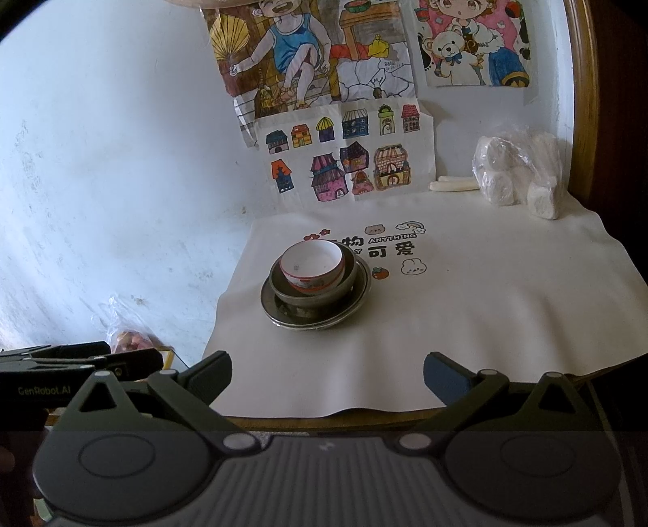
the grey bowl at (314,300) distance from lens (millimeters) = 403
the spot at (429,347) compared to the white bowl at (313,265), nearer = spot at (429,347)
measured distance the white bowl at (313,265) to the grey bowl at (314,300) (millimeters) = 58
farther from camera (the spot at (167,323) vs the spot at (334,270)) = spot at (167,323)
